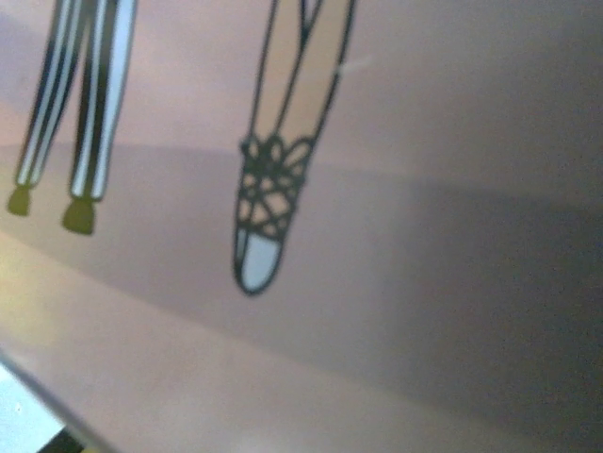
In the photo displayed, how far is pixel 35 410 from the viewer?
0.20m

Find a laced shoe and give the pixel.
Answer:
[268, 198]
